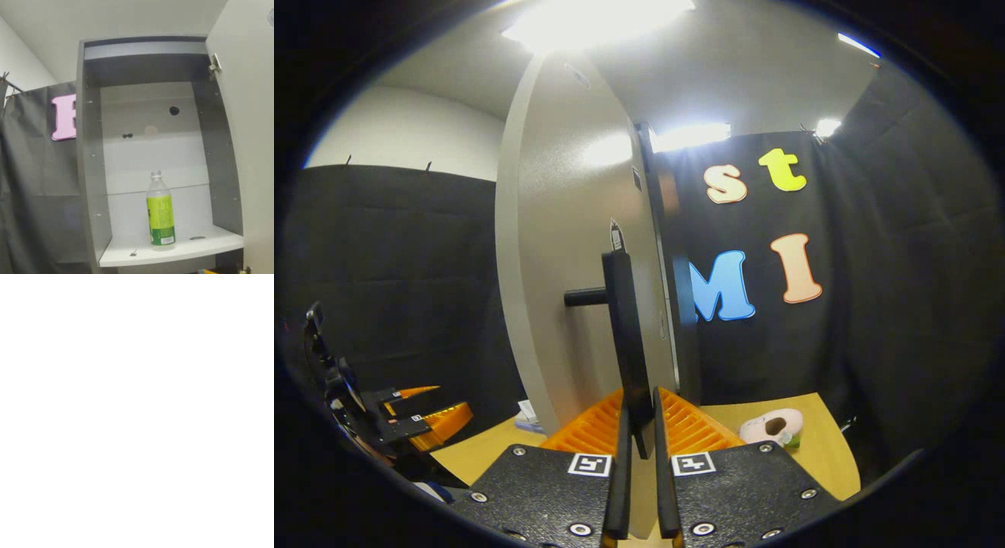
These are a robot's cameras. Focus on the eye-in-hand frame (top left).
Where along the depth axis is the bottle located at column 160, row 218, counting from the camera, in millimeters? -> ~506 millimeters
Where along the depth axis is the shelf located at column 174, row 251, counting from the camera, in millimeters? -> ~465 millimeters
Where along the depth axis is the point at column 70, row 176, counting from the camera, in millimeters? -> ~1156 millimeters
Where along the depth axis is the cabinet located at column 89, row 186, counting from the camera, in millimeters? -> ~484 millimeters
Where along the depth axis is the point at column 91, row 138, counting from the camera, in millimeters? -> ~598 millimeters
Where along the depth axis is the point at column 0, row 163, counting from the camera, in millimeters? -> ~1162 millimeters
